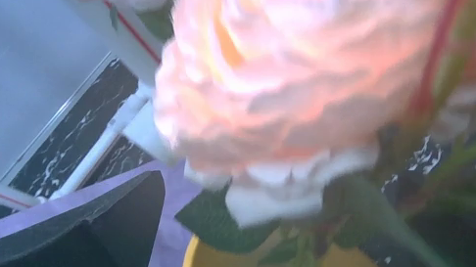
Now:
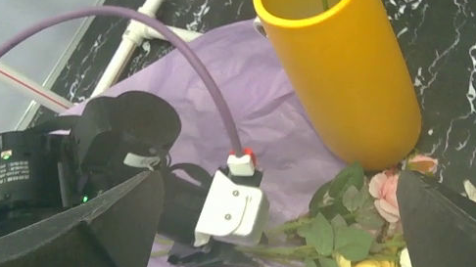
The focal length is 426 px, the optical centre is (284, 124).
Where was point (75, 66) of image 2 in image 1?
[58, 142]
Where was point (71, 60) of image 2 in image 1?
[56, 132]
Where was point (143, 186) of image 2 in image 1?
on the gripper
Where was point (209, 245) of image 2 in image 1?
out of view
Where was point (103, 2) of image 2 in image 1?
[102, 71]
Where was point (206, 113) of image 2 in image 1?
[170, 249]
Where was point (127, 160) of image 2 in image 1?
out of view
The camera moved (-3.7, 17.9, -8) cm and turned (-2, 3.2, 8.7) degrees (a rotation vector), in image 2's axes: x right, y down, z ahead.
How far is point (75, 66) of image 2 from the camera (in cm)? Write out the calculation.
Same point in image 1: (58, 142)
Lens distortion: small
Without the rotation = (58, 142) rotated by (2, -3.2, -8.7) degrees = (32, 164)
Shift in y = 164 − 66 = 98 px
Pixels from centre = 164 − 124 = 40 px
Depth = (focal length × move down − pixels from centre × move ahead) / shift = (426 × 17.9 − 40 × (-8)) / 98 = (7625.4 − (-320)) / 98 = 7945.4 / 98 = 81.1 cm
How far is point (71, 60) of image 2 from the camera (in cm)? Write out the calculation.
Same point in image 1: (56, 132)
Lens distortion: small
Without the rotation = (56, 132) rotated by (2, -3.2, -8.7) degrees = (28, 154)
Shift in y = 154 − 60 = 94 px
Pixels from centre = 154 − 124 = 30 px
Depth = (focal length × move down − pixels from centre × move ahead) / shift = (426 × 17.9 − 30 × (-8)) / 94 = (7625.4 − (-240)) / 94 = 7865.4 / 94 = 83.7 cm
